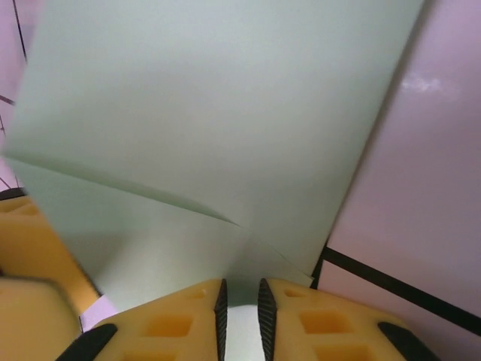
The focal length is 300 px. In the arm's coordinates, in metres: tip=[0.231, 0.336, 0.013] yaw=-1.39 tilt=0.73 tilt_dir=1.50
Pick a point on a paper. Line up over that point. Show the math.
Paper: at (231, 110)
Going straight down, the gripper lands at: (254, 287)
Gap right in the image ≈ -0.007 m
Gap up in the image ≈ 0.055 m
Image right, in the arm's axes = (cos(yaw), sin(yaw)) = (cos(-1.39), sin(-1.39)) = (0.180, -0.984)
Image up, in the arm's axes = (-sin(yaw), cos(yaw)) = (0.984, 0.180)
Move = gap right × image right + gap up × image up = -0.007 × (0.180, -0.984) + 0.055 × (0.984, 0.180) = (0.053, 0.017) m
New position = tip + move = (0.231, 0.336) + (0.053, 0.017) = (0.284, 0.353) m
Length of the move = √(0.053² + 0.017²) = 0.056 m
Lined up before the move (within 0.02 m)? 0.056 ≥ 0.02, so no
